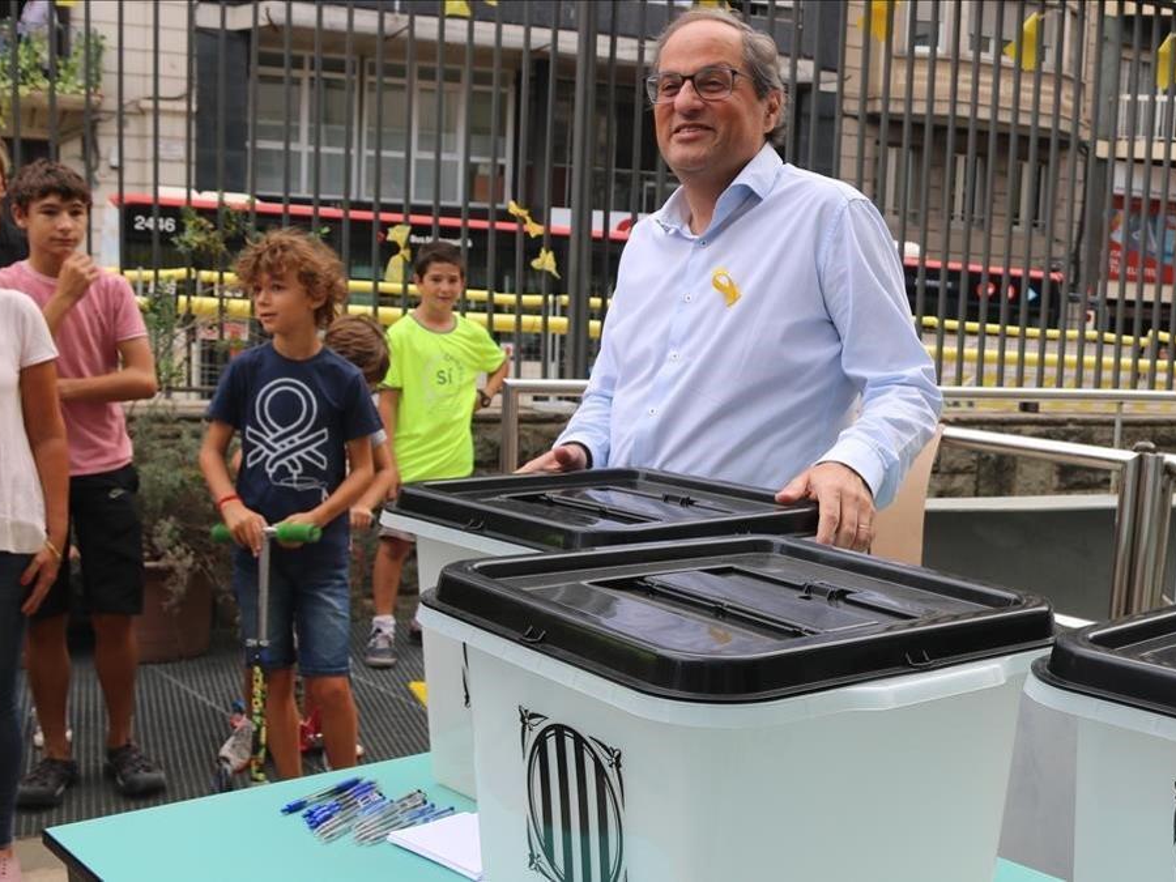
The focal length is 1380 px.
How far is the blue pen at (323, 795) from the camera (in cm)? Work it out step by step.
Edges: (282, 812), (363, 779)
True size across the line of sight ≈ 10.7 cm
Apparent size = √((363 - 282)² + (812 - 779)²) = 87 px
Distance = focal length × true size / apparent size = 1380 × 10.7 / 87 = 169.7 cm
